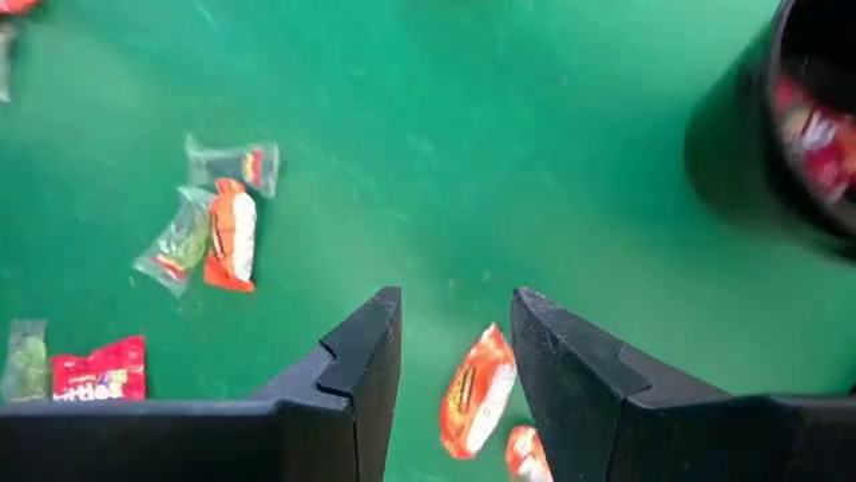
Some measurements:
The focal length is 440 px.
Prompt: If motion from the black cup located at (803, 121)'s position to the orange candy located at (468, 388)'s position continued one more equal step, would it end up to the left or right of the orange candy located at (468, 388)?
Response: left

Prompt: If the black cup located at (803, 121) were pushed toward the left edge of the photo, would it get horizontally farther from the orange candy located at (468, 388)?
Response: no

